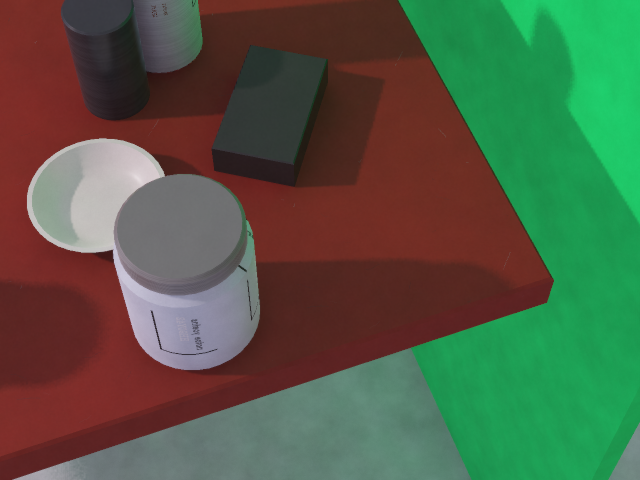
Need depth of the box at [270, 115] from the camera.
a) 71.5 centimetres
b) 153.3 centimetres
a
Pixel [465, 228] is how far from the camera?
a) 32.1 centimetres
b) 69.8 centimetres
b
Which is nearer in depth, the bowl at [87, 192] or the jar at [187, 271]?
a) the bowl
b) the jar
b
